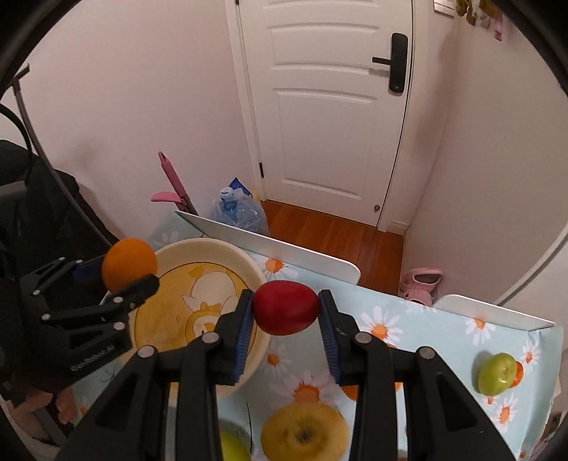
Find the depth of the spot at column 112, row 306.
approximately 10.0 cm
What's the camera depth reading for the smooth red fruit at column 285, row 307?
approximately 10.3 cm
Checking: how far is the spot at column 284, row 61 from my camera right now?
approximately 73.5 cm
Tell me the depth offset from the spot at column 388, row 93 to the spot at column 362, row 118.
approximately 14.0 cm
